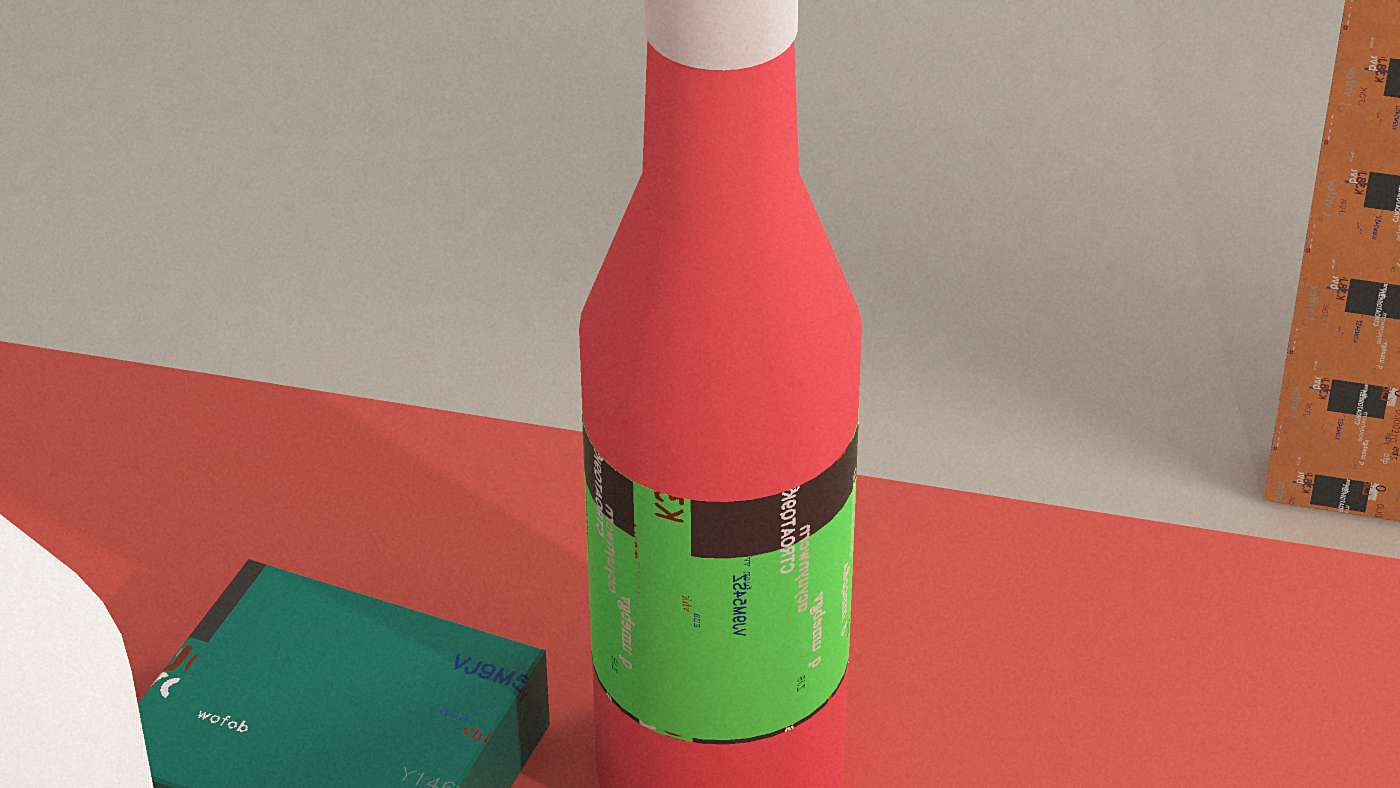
Distance of the surface at (577,461) relative to the surface at (1349,497)?
(A) 0.30 metres
(B) 1.32 metres
(C) 0.14 metres
(D) 0.63 metres
B
Depth of the surface at (1349,497) minus depth of the surface at (466,657)?
(A) 1.32 metres
(B) 2.52 metres
A
Roughly how far is the surface at (957,286) from the surface at (466,657) in the actual scene?
(A) 1.55 metres
(B) 0.95 metres
(C) 0.58 metres
A
Is the surface at (577,461) further back in the scene than the surface at (94,117)?
(A) Yes
(B) No
B
is the surface at (957,286) closer than 3 metres to the camera
(A) No
(B) Yes
B
